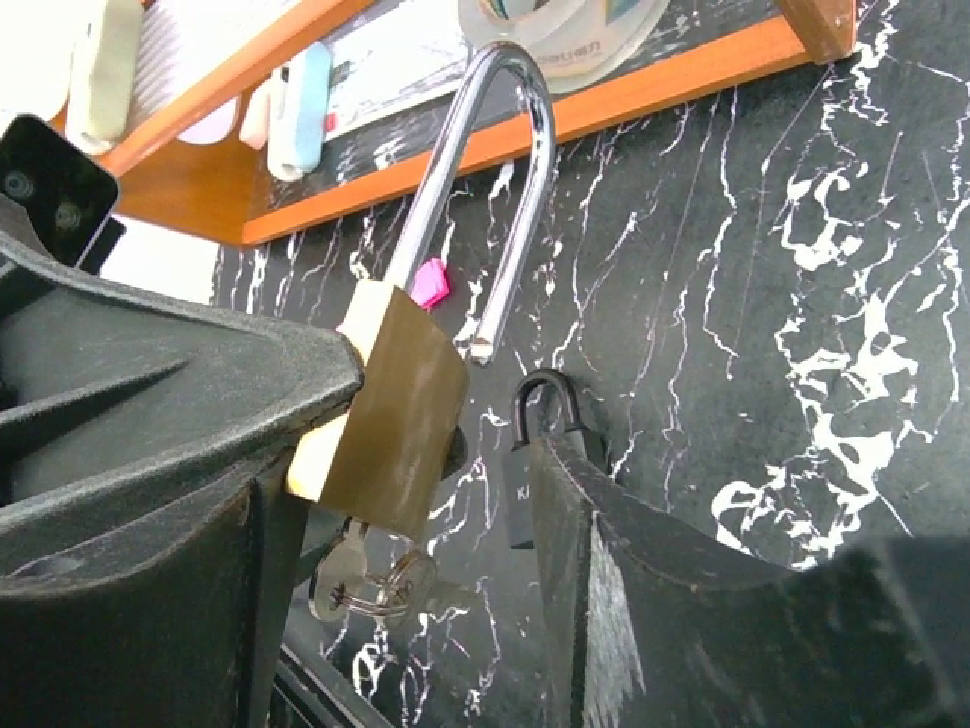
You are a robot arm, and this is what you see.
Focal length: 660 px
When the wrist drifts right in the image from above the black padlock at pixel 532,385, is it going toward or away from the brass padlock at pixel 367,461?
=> away from
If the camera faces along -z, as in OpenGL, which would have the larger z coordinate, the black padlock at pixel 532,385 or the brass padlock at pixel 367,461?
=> the brass padlock
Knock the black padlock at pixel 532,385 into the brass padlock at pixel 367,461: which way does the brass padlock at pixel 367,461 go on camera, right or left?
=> left
